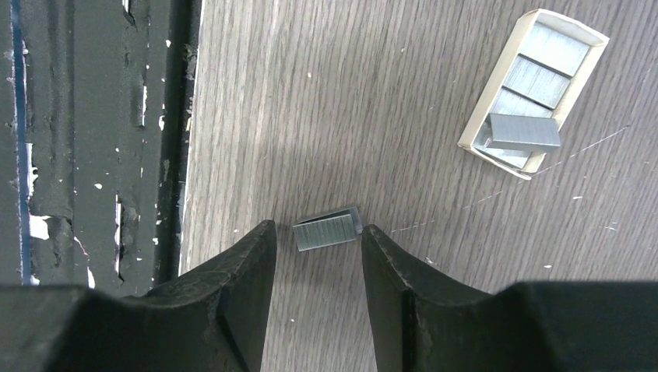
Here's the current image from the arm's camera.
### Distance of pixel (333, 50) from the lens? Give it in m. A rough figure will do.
About 0.14m.

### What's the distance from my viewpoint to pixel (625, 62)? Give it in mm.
About 139mm.

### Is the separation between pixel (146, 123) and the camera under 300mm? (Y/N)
Y.

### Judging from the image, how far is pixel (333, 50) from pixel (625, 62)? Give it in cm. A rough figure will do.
About 12cm.

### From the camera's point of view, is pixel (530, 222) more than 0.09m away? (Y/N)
Y.

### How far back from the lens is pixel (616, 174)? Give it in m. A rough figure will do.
About 0.15m.

